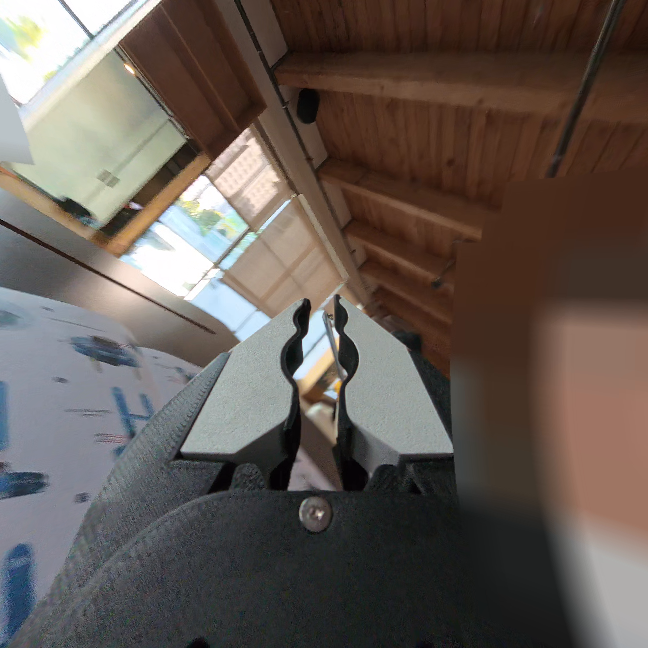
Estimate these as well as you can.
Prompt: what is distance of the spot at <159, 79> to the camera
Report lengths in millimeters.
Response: It's roughly 2338 millimeters from the lens.

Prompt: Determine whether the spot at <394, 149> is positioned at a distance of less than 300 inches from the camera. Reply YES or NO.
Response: YES.

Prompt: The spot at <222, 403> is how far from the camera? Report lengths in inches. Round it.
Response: Looks like 3 inches.

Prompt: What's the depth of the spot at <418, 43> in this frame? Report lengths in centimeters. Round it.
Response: That's 200 centimeters.

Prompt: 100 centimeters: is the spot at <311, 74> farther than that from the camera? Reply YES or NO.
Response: YES.

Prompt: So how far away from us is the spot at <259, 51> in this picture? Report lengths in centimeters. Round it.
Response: 244 centimeters, roughly.

